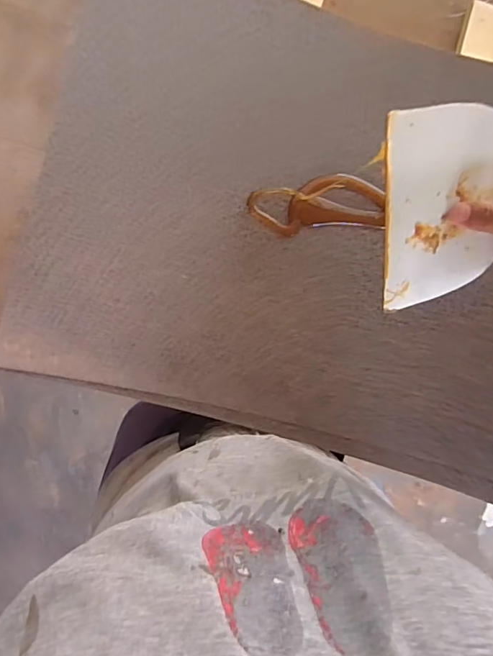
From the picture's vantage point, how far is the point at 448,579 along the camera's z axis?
24.8 centimetres

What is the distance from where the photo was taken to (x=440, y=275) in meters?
0.394

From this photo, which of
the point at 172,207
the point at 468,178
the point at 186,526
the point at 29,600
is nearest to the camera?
the point at 29,600

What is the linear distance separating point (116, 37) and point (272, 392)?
1.156 ft

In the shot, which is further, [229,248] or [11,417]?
[11,417]

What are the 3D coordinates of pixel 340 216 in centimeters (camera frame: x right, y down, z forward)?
(9.6, -11.3, 48.5)

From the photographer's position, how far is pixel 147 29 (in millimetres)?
432

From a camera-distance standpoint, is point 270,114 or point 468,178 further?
point 270,114

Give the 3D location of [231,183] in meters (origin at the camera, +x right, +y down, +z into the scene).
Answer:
(-0.014, -0.141, 0.469)

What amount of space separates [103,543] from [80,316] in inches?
8.43

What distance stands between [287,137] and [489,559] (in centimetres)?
157.9

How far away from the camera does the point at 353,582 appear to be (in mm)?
247

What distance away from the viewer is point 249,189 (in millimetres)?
472

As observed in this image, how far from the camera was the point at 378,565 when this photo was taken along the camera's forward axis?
25.7cm

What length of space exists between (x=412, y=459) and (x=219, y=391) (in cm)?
21.0

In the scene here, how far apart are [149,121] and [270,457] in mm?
315

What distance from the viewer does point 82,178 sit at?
0.420m

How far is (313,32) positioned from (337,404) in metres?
0.373

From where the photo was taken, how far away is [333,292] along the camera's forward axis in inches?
19.35

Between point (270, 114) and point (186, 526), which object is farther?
point (270, 114)

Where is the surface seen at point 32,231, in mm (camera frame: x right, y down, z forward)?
(-178, -81, 407)

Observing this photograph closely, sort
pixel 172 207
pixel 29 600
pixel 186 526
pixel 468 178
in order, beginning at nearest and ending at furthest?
pixel 29 600 → pixel 186 526 → pixel 468 178 → pixel 172 207

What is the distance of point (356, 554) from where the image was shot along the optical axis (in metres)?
0.267
